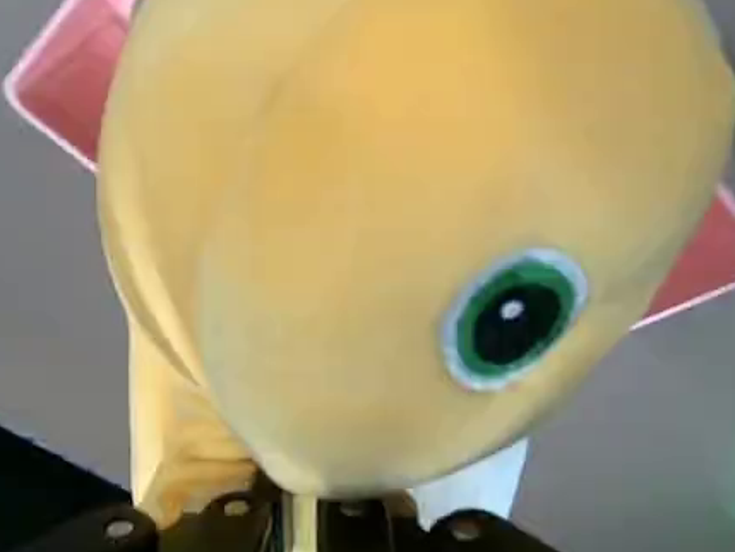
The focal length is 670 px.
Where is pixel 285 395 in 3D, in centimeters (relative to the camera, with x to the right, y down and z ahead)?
(-1.2, 1.8, 10.1)

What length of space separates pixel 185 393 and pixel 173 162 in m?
0.054

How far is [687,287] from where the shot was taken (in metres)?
0.355

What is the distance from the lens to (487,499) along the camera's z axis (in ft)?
0.553

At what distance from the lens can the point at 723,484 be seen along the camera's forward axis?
0.630 m

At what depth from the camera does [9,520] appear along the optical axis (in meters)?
0.759

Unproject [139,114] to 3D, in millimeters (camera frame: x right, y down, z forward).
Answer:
(-35, -25, 99)

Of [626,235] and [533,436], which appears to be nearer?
[626,235]

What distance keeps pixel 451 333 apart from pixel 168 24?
6.3 centimetres

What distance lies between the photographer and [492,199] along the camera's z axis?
9.0 cm

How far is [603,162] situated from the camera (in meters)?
0.092

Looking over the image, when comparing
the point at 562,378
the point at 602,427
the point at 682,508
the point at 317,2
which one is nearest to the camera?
the point at 317,2

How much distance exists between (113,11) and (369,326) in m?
0.366

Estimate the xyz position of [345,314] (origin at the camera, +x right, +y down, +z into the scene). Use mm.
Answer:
(-3, 5, 94)

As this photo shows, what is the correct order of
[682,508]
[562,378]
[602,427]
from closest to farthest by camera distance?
[562,378]
[602,427]
[682,508]

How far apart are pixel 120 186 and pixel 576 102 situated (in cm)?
6.9

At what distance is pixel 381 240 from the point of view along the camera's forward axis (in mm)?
91

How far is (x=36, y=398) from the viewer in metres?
0.708

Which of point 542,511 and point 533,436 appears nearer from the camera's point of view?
point 533,436

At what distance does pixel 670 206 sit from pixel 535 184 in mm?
24

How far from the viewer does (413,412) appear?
0.107 m

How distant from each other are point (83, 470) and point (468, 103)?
88.1 cm
